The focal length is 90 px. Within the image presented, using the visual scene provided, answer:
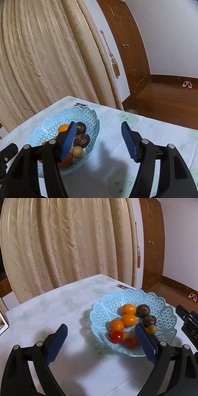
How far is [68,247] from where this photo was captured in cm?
56.9

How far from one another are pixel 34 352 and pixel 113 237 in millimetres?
866

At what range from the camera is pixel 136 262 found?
2.952 ft

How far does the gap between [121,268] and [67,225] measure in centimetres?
64.7

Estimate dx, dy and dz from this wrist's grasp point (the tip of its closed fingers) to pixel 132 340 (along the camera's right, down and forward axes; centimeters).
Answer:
(6.5, 5.1, 3.8)

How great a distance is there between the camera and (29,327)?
26.1 cm

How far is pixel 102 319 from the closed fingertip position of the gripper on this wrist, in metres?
0.113

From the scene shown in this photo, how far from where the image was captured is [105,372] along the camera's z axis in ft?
0.469

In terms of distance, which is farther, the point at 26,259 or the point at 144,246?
the point at 144,246

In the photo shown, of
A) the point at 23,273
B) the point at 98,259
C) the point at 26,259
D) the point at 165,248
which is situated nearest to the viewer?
the point at 26,259

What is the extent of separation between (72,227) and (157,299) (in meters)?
0.624

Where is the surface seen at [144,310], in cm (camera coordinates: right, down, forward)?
(12.8, 3.6, 23.9)

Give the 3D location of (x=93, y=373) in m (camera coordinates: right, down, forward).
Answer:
(-0.012, 0.154, 0.144)

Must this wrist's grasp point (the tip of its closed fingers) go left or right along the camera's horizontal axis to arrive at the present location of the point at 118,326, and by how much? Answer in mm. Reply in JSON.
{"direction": "right", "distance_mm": 40}

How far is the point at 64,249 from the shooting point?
0.591 metres

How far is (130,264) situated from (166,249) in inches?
64.92

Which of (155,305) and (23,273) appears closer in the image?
(155,305)

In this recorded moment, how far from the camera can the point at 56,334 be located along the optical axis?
79 millimetres

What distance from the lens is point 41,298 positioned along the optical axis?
1.320 feet

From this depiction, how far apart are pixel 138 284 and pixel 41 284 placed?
1363 mm

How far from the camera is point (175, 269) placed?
1579 millimetres

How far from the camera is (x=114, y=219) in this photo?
0.651 m

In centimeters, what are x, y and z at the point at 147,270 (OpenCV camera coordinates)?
(84.2, -46.8, 144.2)

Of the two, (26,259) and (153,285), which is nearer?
(26,259)

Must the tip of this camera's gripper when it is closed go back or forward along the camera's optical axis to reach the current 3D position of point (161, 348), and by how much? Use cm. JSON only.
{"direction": "back", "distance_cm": 7.2}

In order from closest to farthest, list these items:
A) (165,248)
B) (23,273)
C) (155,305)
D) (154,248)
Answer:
(155,305), (23,273), (154,248), (165,248)

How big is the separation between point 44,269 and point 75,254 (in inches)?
10.36
